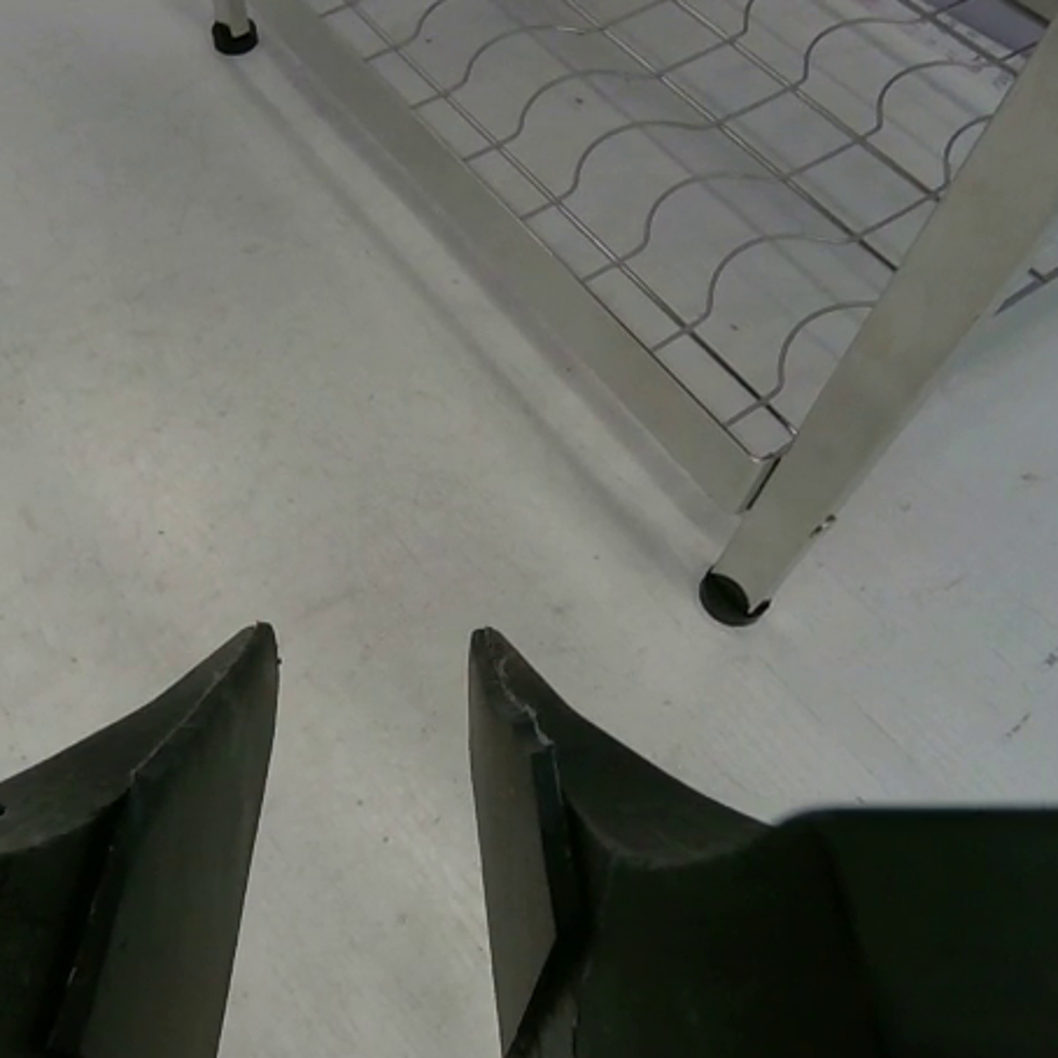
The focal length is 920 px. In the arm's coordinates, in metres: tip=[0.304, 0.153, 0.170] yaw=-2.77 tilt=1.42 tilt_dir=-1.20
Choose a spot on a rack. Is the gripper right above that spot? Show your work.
Rack: pixel (700, 164)
Spot straight below the gripper: (388, 854)
Offset right in the picture: about 0.139 m
Offset up in the picture: about 0.307 m
Picture right, in the arm's axes = (cos(yaw), sin(yaw)) = (cos(-2.77), sin(-2.77)) = (-0.932, -0.363)
Picture up, in the arm's axes = (-sin(yaw), cos(yaw)) = (0.363, -0.932)
Move = offset right * picture right + offset up * picture up = 0.139 * (-0.932, -0.363) + 0.307 * (0.363, -0.932) = (-0.018, -0.337) m
New position = tip + move = (0.304, 0.153) + (-0.018, -0.337) = (0.286, -0.184) m
Distance to move = sqrt((-0.018)^2 + (-0.337)^2) = 0.337 m
Lined up (within 0.02 m)? 0.337 >= 0.02, so no
